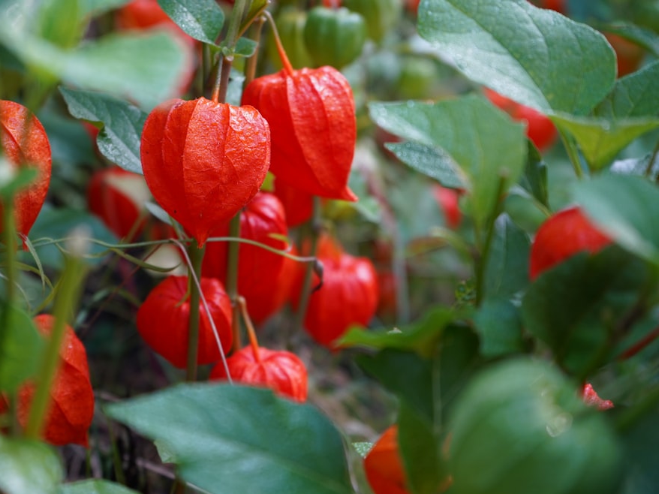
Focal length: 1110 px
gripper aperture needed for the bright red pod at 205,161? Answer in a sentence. The bright red pod at 205,161 measures 4.9 cm across.
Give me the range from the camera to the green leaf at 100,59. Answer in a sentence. The distance between the lens and the green leaf at 100,59 is 29.5 cm.
